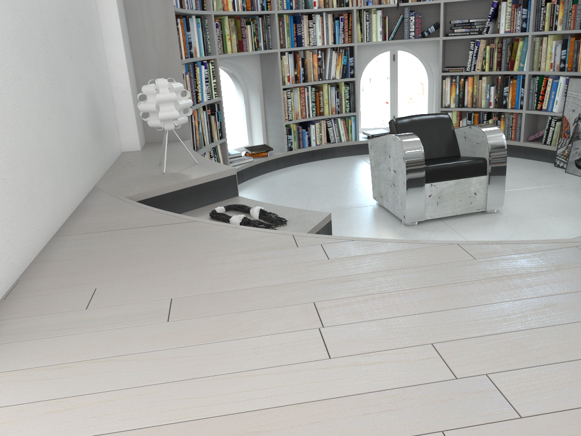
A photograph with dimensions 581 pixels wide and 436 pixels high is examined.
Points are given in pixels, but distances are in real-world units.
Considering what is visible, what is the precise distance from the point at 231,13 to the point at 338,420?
14.5 ft

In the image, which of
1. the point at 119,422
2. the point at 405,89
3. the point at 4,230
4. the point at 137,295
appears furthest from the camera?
the point at 405,89

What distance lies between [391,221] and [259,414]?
3.00m

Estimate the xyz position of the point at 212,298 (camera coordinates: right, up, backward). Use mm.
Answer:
(-226, -278, -1460)

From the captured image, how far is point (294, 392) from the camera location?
3.45ft

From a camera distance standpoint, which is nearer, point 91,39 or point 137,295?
point 137,295

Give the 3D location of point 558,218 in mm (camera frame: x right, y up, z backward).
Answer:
(1974, -113, -3704)

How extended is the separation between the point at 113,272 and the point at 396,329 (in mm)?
957

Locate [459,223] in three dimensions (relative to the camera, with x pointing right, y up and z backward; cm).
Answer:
(125, -15, -374)

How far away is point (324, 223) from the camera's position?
254 cm

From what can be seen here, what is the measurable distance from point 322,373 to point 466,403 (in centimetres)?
30

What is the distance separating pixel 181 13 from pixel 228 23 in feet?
2.53

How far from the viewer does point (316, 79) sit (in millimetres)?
5636

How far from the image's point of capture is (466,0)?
5.37 meters

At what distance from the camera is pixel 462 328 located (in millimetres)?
1231

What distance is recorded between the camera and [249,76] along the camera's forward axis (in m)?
5.56

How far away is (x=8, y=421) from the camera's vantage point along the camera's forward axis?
3.37 feet

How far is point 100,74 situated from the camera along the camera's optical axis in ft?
10.5

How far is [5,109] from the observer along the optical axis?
1734 mm

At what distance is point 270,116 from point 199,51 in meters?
1.42

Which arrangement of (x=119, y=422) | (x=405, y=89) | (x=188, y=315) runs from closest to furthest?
(x=119, y=422) → (x=188, y=315) → (x=405, y=89)

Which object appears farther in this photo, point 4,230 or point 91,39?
point 91,39

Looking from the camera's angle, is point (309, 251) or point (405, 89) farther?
point (405, 89)
